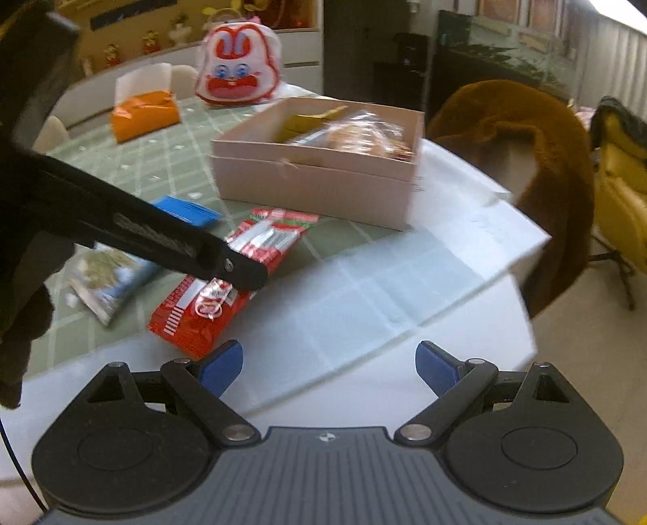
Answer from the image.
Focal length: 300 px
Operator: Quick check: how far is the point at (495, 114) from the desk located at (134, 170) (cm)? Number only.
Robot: 77.4
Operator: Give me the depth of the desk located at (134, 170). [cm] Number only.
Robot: 39.3
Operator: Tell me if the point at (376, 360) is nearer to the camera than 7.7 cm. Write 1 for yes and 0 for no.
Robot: 0
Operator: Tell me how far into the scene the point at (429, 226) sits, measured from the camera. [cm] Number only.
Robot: 28.1
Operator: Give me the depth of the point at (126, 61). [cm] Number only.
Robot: 102.7
